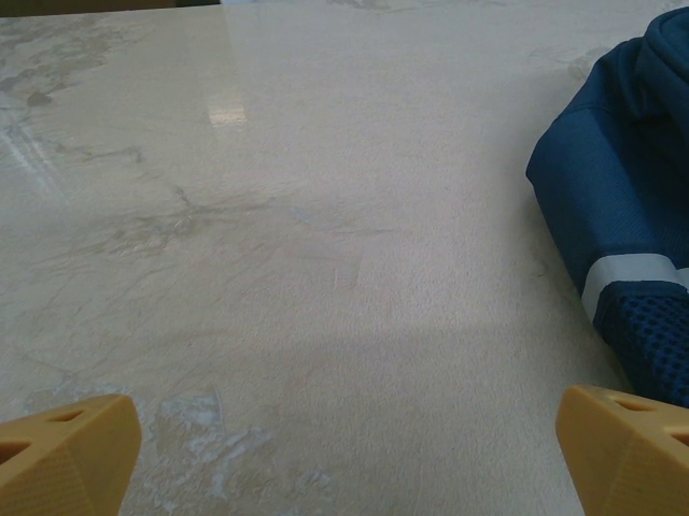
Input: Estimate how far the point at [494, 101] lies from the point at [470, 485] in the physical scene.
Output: The vector from the point at [470, 485] to the point at [494, 101] has a length of 22.2 centimeters.
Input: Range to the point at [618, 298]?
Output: The point at [618, 298] has a depth from the camera of 13.2 centimeters.
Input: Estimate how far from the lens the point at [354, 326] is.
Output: From the viewpoint of this photo, the point at [354, 326] is 17.1 centimeters away.
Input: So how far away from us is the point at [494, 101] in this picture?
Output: From where the picture was taken, the point at [494, 101] is about 26.3 centimeters away.
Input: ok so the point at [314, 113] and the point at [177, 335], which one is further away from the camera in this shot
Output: Of the point at [314, 113] and the point at [177, 335], the more distant from the viewpoint is the point at [314, 113].
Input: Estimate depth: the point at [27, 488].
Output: The range from the camera to the point at [27, 488] is 6.4 centimeters.
